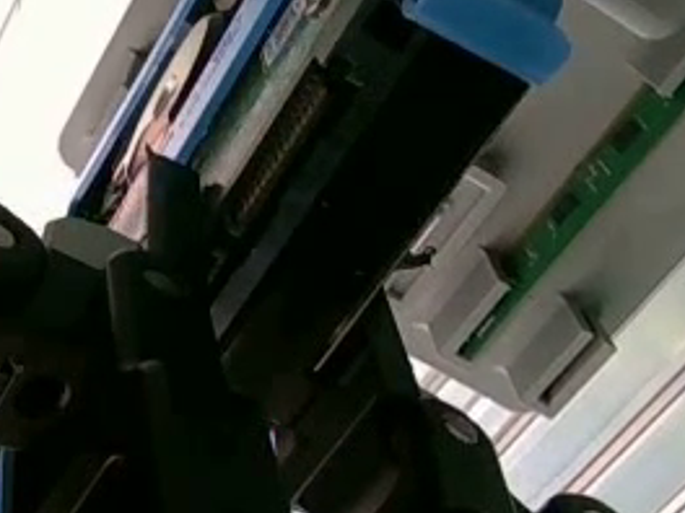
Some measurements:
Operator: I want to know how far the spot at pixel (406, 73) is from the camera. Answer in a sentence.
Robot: The spot at pixel (406, 73) sits 12.8 cm from the camera.
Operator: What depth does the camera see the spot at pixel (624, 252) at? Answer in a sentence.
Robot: The spot at pixel (624, 252) is at a depth of 37.8 cm.
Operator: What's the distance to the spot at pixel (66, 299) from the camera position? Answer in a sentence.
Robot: The photo places the spot at pixel (66, 299) at a depth of 11.3 cm.
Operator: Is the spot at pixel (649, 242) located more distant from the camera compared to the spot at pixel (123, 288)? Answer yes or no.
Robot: yes
